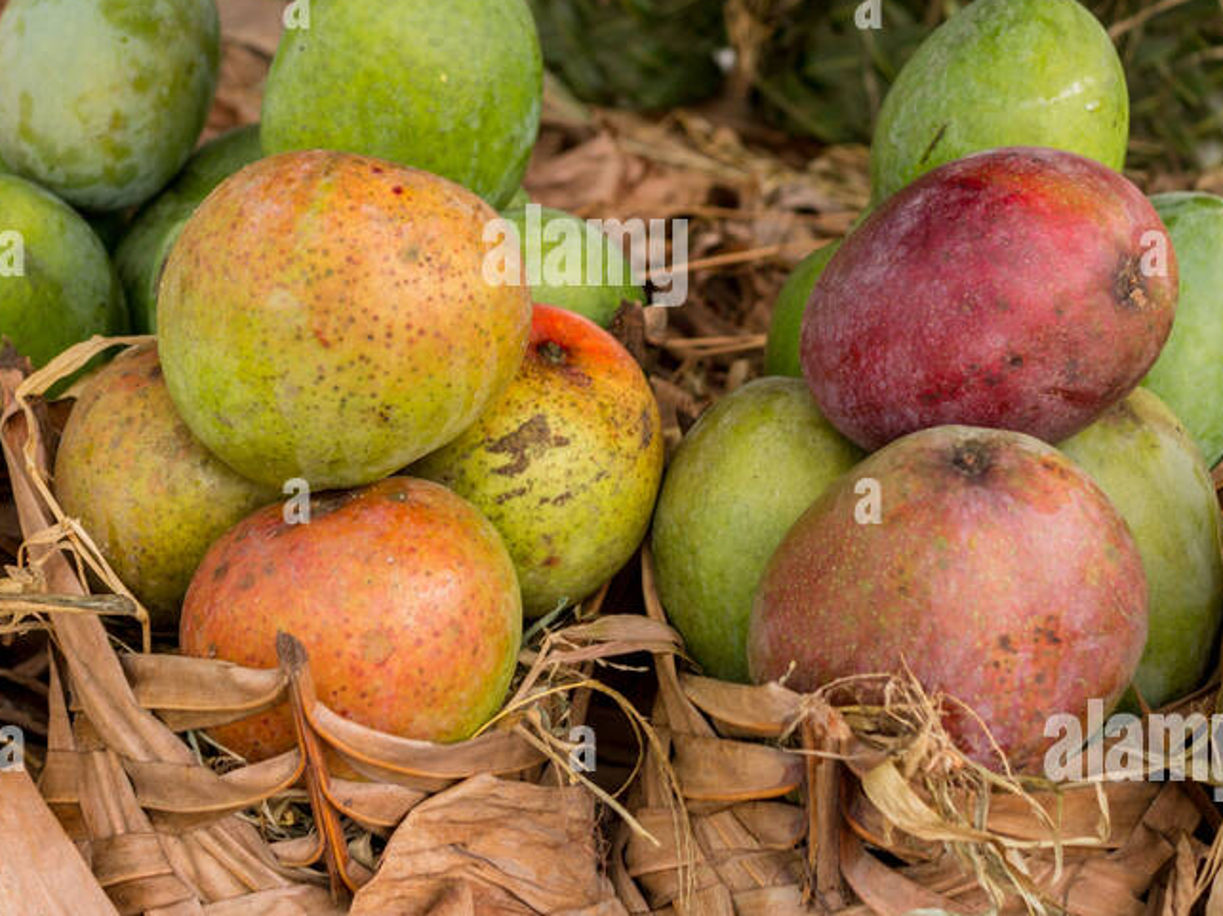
If you stretched a string from the ripe red mango @ (989,299) straight to the point at (67,10), how long would it be?

Close to 357mm.

Is the separation between the green mango @ (1162,534) and the camera under 340mm? (Y/N)

N

850mm — is the ripe red mango @ (989,299) closer than that to the camera? (Y/N)

Y

Tell me how far into the scene the point at (1042,488) sits, measured from the camera.

Roughly 613mm.

What is the distance between the camera and the point at (181,480)?

The point at (181,480) sits about 680mm away.

Are the camera and the point at (67,10) separated by more than 1000mm? (Y/N)

N

